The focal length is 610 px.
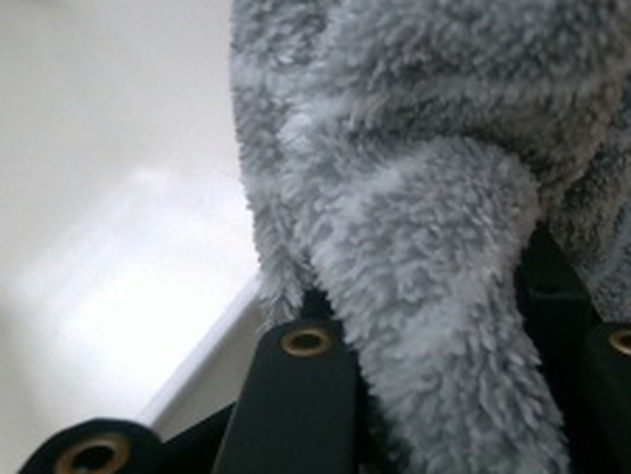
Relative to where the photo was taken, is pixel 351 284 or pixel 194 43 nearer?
pixel 351 284

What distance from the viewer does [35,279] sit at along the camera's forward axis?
1.083ft

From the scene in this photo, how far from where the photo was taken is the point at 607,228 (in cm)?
12.0

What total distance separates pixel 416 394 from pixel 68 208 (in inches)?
12.14

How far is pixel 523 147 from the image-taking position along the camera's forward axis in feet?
0.28

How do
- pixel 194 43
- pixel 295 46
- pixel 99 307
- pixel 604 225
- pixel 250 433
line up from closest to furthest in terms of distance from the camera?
pixel 250 433 < pixel 295 46 < pixel 604 225 < pixel 194 43 < pixel 99 307

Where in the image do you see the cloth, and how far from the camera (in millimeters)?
(455, 65), 76 millimeters

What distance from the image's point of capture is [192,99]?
301 mm

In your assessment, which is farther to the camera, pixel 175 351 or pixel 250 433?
pixel 175 351

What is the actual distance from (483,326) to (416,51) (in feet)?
0.12

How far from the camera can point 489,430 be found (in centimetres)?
6.4

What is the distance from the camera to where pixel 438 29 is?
75mm

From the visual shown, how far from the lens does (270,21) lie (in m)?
0.09

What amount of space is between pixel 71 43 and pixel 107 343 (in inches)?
5.68

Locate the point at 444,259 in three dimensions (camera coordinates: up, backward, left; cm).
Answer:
(-0.3, -7.3, -1.6)

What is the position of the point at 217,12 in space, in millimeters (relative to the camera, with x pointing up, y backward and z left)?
(90, -247, 39)

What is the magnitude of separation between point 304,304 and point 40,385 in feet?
0.81

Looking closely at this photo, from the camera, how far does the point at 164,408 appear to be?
10.6 cm
